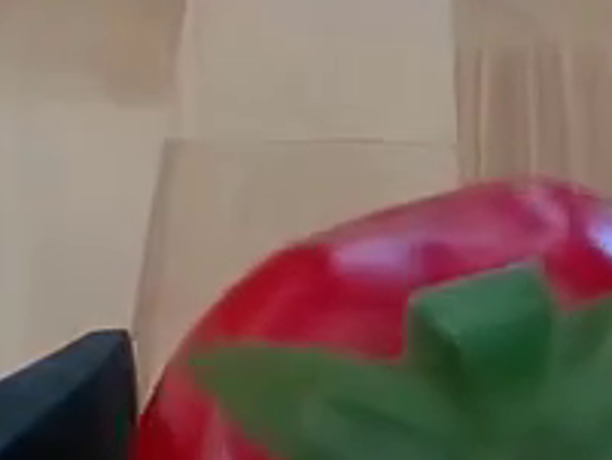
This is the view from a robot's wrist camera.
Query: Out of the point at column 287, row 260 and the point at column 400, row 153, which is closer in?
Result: the point at column 287, row 260
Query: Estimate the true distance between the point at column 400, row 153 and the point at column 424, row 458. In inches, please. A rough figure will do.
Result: 4 in
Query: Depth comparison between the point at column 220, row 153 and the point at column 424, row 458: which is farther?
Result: the point at column 220, row 153
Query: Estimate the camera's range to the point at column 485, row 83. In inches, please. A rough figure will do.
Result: 6 in
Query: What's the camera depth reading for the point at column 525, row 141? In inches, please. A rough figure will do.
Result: 6 in
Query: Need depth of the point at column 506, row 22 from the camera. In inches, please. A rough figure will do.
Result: 7 in
